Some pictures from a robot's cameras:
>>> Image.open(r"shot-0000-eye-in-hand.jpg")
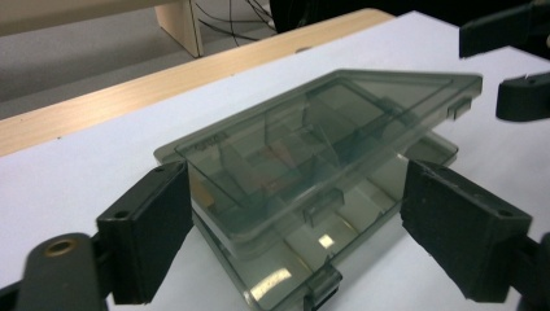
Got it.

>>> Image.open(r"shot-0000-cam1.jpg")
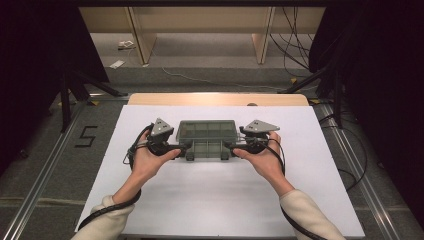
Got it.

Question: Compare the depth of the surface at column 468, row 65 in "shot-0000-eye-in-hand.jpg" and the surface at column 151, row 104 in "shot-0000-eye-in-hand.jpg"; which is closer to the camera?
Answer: The surface at column 151, row 104 in "shot-0000-eye-in-hand.jpg"

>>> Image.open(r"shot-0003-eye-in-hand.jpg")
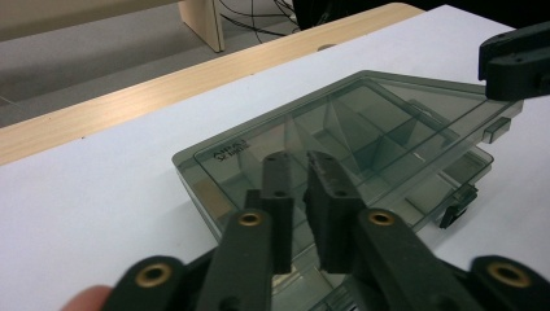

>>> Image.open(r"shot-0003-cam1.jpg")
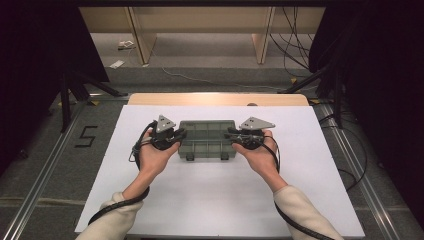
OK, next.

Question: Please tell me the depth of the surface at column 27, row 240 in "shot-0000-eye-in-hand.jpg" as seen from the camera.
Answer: Approx. 20.4 cm

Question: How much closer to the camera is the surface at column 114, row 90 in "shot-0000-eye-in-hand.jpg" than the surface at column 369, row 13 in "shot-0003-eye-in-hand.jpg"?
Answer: 16.1 cm

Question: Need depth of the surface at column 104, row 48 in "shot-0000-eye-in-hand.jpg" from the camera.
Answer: Approx. 177.5 cm

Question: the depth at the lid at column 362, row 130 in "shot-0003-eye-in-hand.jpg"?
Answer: Approx. 23.7 cm

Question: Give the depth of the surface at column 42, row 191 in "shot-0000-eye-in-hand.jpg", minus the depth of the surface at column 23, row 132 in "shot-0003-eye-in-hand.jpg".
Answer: -8.6 cm

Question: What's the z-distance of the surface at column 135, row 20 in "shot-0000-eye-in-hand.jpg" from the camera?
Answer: Approx. 208.2 cm

